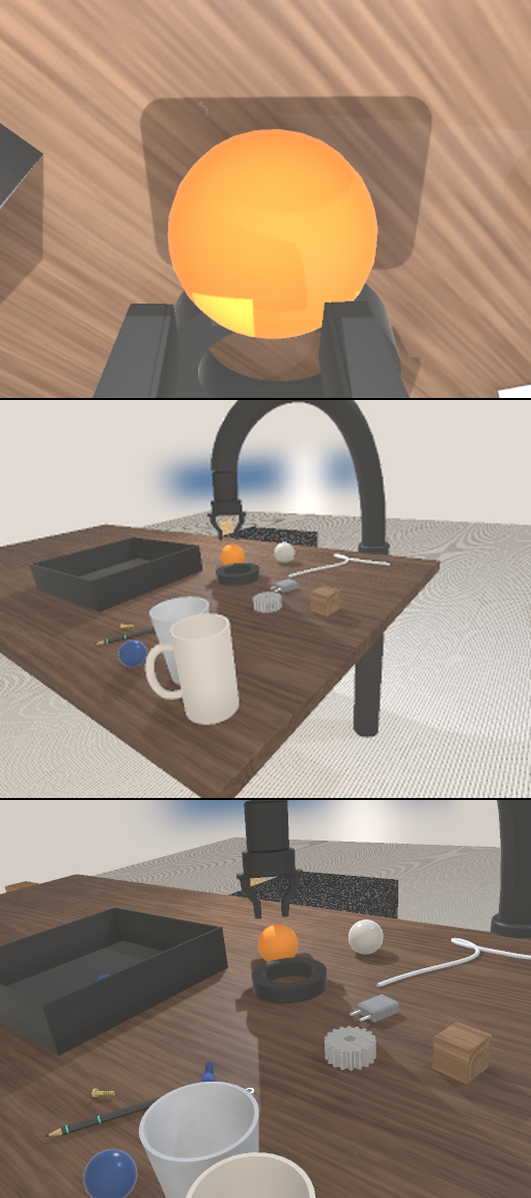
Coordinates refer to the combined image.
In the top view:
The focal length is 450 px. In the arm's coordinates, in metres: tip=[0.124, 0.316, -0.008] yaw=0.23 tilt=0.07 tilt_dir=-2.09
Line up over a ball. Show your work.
Ball: at (271, 232)
Going straight down, the gripper lands at: (251, 287)
Error right in the picture ≈ 0.005 m
Error up in the picture ≈ 0.013 m
Picture right, in the arm's axes = (cos(yaw), sin(yaw)) = (cos(0.23), sin(0.23)) = (0.974, 0.228)
Picture up, in the arm's axes = (-sin(yaw), cos(yaw)) = (-0.228, 0.974)
Move = error right × picture right + error up × picture up = 0.005 × (0.974, 0.228) + 0.013 × (-0.228, 0.974) = (0.002, 0.014) m
Target = tip + move = (0.124, 0.316) + (0.002, 0.014) = (0.126, 0.330) m
Distance to move = √(0.002² + 0.014²) = 0.014 m
Lined up before the move (within 0.02 m)? 0.014 < 0.02, so yes
